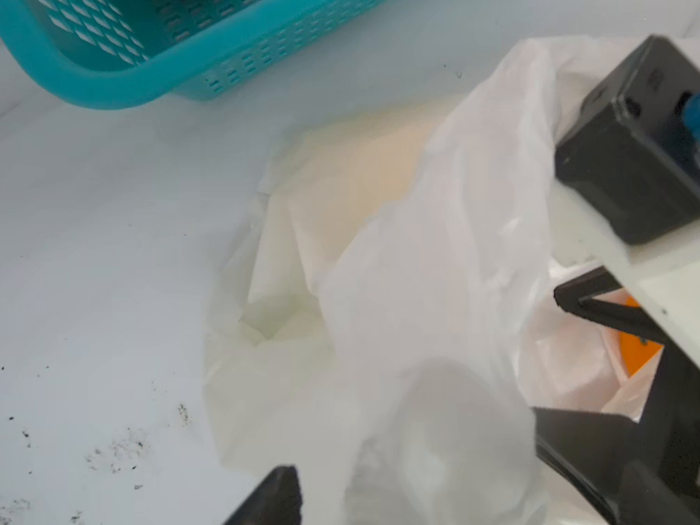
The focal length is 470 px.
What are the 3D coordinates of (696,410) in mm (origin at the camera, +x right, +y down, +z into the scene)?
(94, 38, 111)

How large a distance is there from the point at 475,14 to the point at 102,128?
9.64 inches

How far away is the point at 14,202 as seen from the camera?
309mm

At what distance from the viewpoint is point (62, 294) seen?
30.5 centimetres

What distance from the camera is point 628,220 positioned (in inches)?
3.71

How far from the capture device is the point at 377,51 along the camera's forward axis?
31.1cm

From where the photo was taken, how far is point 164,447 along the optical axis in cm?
29.9

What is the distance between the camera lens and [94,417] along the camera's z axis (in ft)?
0.988

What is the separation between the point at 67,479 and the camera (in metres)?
0.300

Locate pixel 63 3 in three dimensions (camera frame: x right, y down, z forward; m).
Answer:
(-0.125, -0.111, 0.242)

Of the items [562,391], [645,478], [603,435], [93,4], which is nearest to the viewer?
[645,478]

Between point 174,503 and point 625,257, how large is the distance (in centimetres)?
28.0

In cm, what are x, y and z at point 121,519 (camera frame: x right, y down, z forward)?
(-11.6, 12.8, 29.8)

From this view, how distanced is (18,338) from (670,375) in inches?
12.64

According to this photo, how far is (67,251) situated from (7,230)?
0.103ft

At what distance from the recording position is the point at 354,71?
31.0 cm

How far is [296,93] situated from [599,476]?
0.265 meters

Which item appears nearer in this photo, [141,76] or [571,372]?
[141,76]

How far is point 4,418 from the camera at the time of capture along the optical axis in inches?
11.90

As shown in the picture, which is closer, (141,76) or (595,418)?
(595,418)

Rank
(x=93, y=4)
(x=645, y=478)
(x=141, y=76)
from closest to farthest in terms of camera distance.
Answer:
(x=645, y=478)
(x=141, y=76)
(x=93, y=4)
